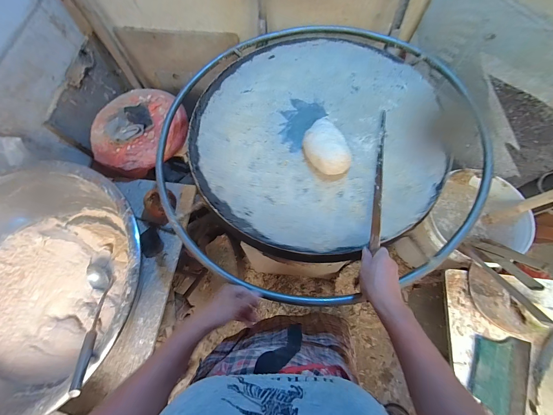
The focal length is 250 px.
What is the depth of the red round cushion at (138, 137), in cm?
86.0
